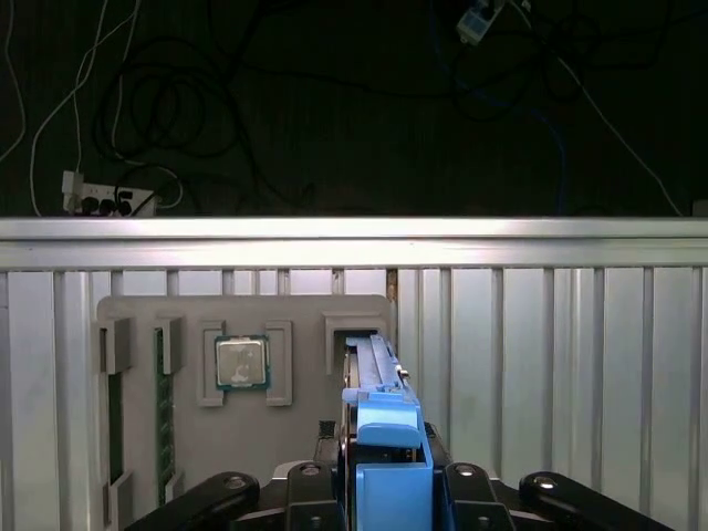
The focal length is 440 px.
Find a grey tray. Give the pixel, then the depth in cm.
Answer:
(x=295, y=444), 31.2 centimetres
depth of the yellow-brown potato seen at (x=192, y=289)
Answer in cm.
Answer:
no yellow-brown potato in view
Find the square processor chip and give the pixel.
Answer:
(x=242, y=363)
